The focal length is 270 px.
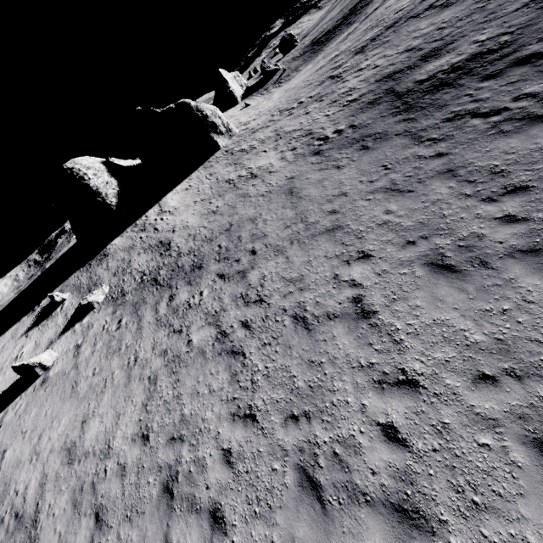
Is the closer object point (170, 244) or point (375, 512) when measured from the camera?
point (375, 512)

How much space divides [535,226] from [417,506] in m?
6.33

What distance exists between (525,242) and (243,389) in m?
8.00

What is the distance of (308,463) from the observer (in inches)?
228

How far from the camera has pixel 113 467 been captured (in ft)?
28.7

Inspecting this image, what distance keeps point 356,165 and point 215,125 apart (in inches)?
878

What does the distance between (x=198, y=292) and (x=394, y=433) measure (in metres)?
10.2

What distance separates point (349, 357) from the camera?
6805mm

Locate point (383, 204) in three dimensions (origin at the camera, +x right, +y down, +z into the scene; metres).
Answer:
(4.02, -2.40, 9.77)

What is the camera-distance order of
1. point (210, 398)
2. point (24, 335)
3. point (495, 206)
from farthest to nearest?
point (24, 335) → point (210, 398) → point (495, 206)

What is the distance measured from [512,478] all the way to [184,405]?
813 centimetres

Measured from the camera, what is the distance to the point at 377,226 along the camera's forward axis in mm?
9250

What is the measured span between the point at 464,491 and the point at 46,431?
15.2 m

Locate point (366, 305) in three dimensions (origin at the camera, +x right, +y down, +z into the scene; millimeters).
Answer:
(2623, 929, 7527)

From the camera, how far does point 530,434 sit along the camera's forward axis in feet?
13.9

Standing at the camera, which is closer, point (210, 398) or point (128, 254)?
point (210, 398)

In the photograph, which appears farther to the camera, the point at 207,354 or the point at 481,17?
the point at 481,17

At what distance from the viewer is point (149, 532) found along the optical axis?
264 inches

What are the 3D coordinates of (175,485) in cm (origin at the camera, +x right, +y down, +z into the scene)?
(-254, 565, 716)

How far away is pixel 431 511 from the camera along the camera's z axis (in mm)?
4336

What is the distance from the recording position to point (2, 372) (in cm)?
1736

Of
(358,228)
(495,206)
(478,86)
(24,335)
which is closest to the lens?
(495,206)

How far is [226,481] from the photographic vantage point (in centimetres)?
653
